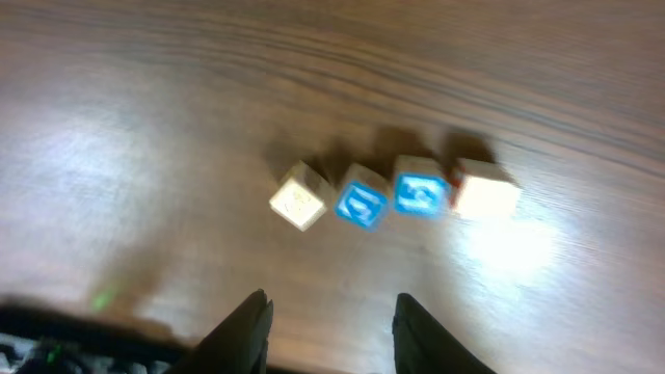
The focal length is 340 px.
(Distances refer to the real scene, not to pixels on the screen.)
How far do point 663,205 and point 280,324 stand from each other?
0.339m

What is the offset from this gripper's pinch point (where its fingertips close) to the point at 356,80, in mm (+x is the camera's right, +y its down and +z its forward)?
(18, -105, 130)

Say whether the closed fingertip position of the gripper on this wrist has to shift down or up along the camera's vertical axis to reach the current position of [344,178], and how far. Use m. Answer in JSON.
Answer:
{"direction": "up", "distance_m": 0.041}

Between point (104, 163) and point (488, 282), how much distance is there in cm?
34.3

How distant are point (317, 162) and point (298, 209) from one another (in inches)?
1.51

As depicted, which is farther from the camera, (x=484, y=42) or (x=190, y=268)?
(x=190, y=268)

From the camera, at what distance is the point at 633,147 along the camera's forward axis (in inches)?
8.89

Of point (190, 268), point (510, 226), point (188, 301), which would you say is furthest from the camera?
point (188, 301)

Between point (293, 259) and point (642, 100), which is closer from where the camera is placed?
point (642, 100)

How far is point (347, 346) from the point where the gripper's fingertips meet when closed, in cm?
29.3

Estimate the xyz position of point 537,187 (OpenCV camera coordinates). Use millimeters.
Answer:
(154, 1, 247)

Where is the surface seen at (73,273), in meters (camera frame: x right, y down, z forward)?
(-0.266, 0.091, 0.346)

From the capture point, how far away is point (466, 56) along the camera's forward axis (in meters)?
0.211

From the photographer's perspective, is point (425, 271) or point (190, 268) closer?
point (425, 271)

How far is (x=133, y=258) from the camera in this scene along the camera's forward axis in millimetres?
326

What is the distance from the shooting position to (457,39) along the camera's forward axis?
0.207 metres

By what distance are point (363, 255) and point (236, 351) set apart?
236 millimetres

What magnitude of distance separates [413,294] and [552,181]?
0.150 meters

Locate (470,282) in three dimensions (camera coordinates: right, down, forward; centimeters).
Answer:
(12.4, 8.5, 29.6)

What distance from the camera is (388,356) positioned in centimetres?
35.6

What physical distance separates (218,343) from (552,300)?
0.327 m

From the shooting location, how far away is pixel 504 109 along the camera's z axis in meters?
0.223

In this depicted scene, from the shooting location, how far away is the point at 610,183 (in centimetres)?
23.9

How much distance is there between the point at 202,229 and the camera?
299 mm

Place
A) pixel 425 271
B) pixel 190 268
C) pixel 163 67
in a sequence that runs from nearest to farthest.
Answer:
1. pixel 163 67
2. pixel 425 271
3. pixel 190 268

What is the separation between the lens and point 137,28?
22.4 centimetres

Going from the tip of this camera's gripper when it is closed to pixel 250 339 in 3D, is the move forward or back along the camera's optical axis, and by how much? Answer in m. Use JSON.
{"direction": "back", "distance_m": 0.020}
